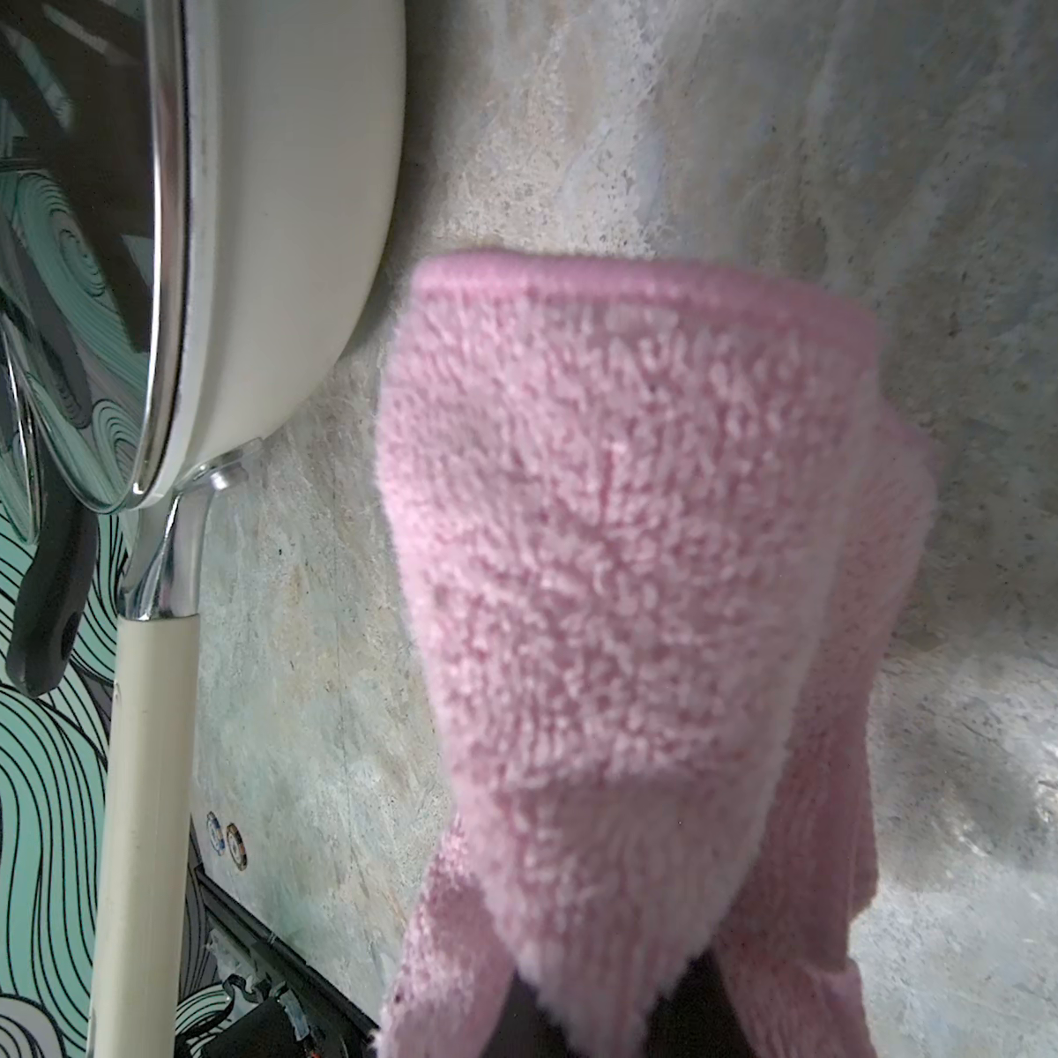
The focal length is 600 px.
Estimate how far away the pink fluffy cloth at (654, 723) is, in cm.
5.8
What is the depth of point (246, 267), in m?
0.15
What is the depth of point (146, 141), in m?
0.13
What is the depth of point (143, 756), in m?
0.22
